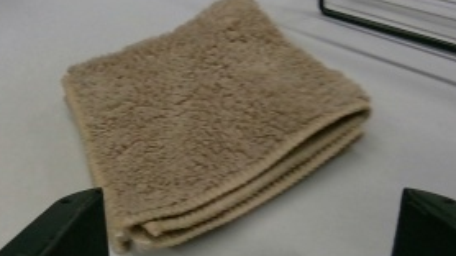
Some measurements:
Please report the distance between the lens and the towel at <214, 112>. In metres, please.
approximately 0.172 m
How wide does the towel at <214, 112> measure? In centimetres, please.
approximately 12.3 cm
